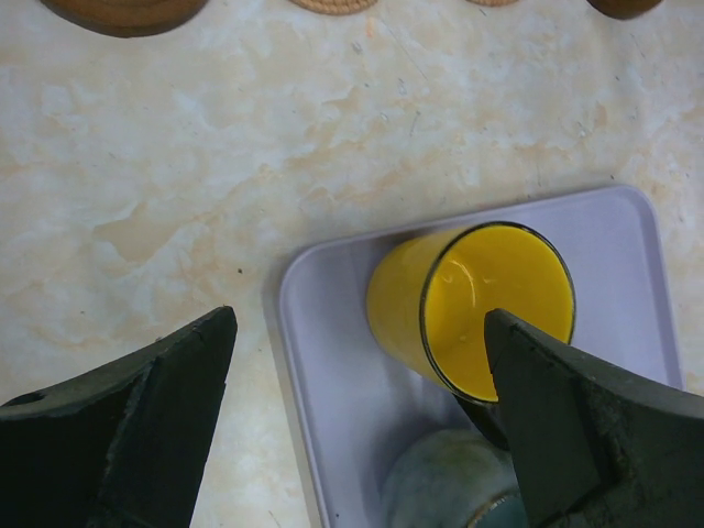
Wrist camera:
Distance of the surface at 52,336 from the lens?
218mm
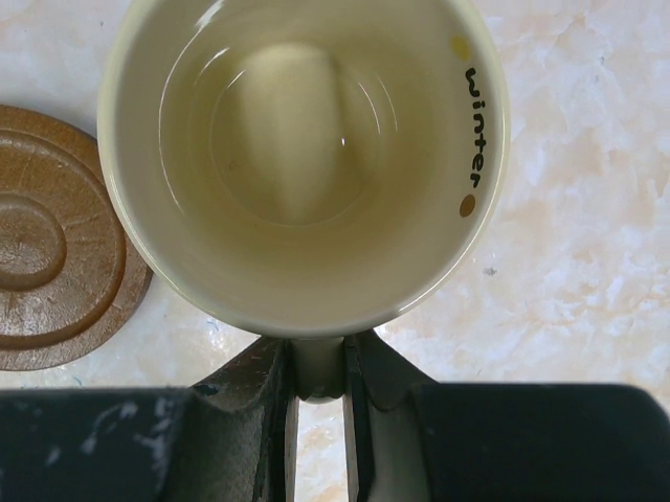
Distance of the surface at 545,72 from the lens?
192mm
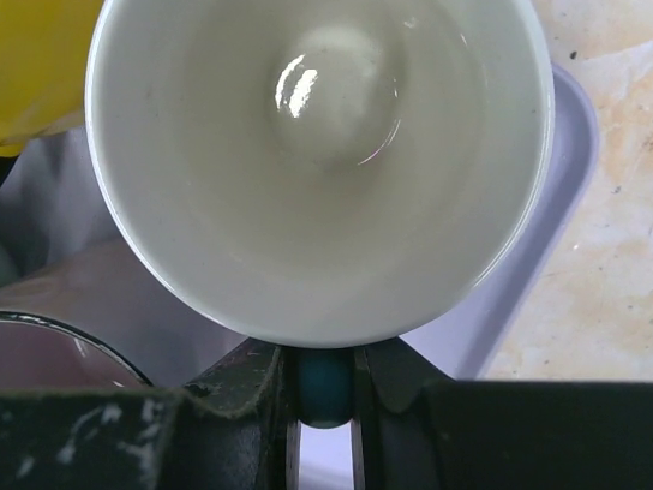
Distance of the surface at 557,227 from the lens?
181mm
